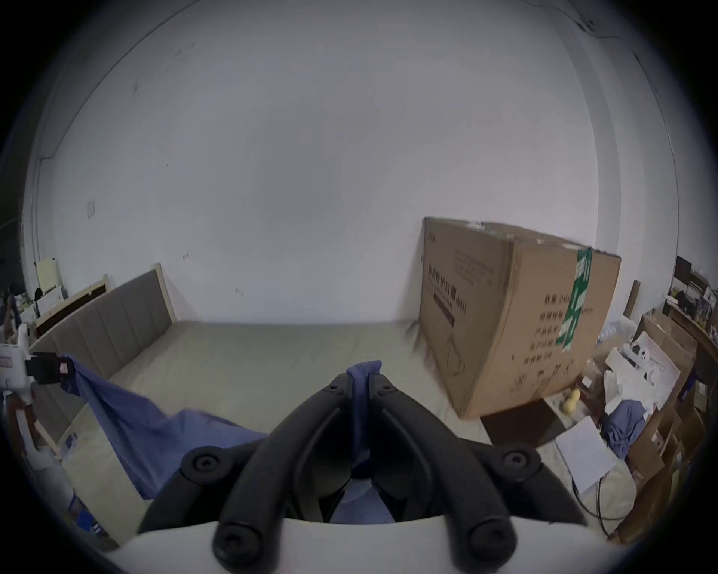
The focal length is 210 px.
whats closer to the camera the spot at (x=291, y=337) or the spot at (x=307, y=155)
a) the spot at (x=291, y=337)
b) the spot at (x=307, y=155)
b

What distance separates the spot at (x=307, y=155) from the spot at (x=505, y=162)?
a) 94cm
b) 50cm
a

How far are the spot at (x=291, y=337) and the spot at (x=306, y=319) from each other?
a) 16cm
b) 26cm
a

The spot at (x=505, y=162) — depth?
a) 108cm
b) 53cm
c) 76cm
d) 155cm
c

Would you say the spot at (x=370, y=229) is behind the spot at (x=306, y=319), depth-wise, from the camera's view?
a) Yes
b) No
b

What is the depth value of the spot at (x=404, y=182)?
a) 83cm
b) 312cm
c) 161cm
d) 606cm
a

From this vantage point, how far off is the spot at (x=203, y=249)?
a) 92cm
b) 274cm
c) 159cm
a

